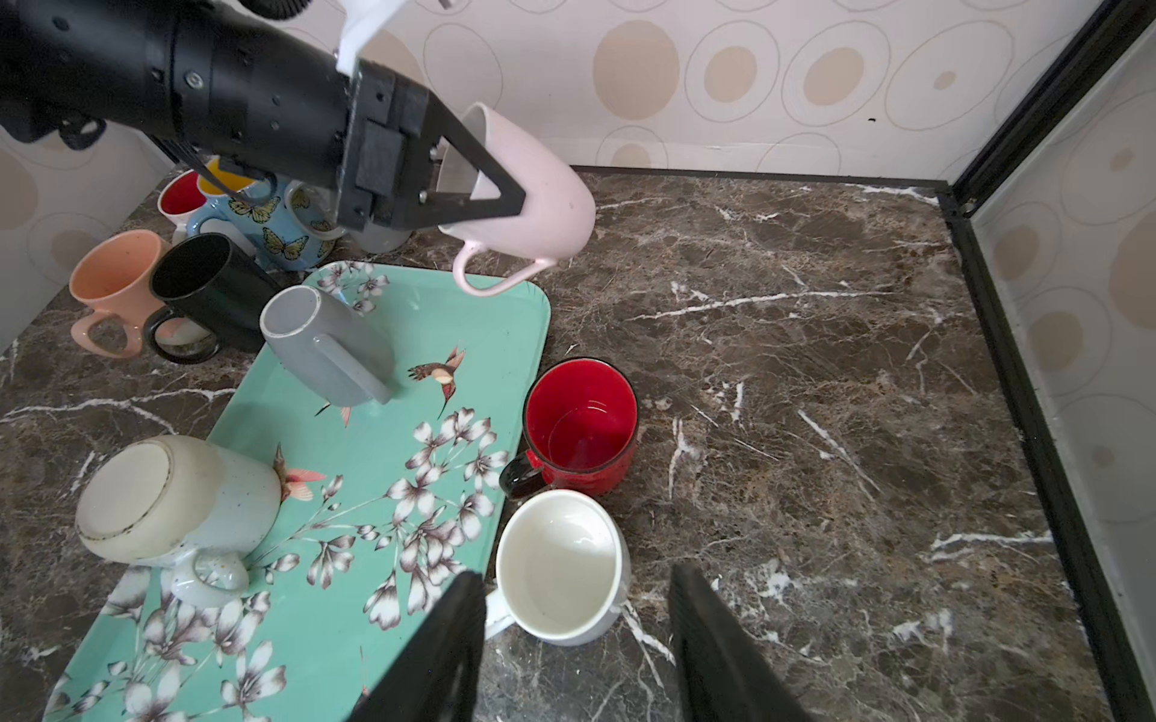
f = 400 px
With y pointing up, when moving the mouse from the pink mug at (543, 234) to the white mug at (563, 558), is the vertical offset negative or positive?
Negative

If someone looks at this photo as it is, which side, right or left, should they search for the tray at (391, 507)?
Left

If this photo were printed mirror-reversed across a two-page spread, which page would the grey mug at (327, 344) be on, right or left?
Right

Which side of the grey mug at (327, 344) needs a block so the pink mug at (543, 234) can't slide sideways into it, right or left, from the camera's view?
Right

